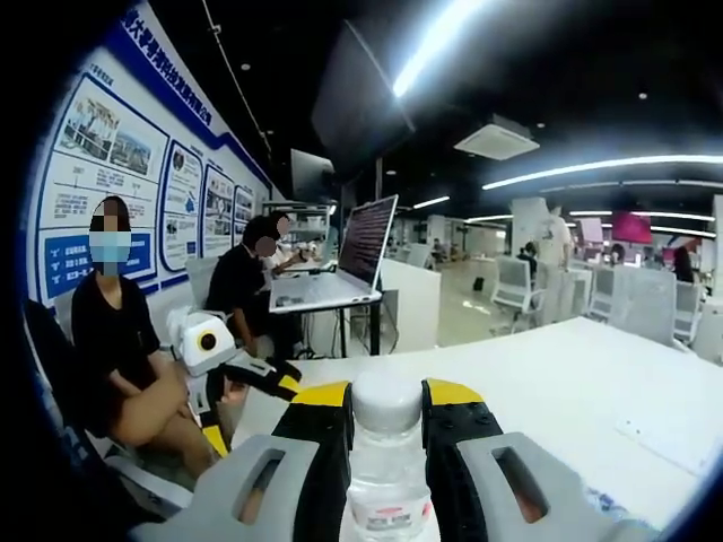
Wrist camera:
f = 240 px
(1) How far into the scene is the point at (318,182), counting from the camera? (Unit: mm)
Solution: 1434 millimeters
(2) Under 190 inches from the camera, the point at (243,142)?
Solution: yes
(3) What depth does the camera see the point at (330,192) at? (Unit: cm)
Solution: 152.6 centimeters
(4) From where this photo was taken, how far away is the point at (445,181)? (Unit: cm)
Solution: 507.1 centimeters
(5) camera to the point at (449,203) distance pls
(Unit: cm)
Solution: 517.3 centimeters
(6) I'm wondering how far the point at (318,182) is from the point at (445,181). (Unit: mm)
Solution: 4339 millimeters
